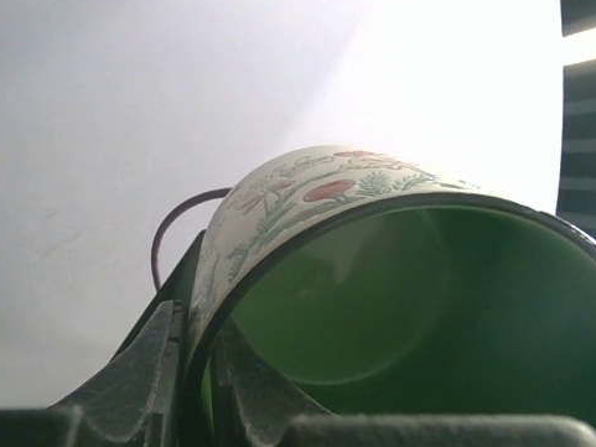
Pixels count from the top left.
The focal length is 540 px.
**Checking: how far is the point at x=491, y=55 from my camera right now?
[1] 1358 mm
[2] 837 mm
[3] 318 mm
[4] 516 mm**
[2] 837 mm

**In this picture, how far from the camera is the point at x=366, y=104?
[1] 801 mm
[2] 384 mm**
[1] 801 mm

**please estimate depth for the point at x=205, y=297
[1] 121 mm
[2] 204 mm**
[1] 121 mm

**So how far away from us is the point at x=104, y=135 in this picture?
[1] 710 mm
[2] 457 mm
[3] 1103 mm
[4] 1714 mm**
[1] 710 mm

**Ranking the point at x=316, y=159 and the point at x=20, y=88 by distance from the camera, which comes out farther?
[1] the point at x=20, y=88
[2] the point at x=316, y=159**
[1] the point at x=20, y=88

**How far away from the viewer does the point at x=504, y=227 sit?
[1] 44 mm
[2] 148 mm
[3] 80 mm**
[2] 148 mm

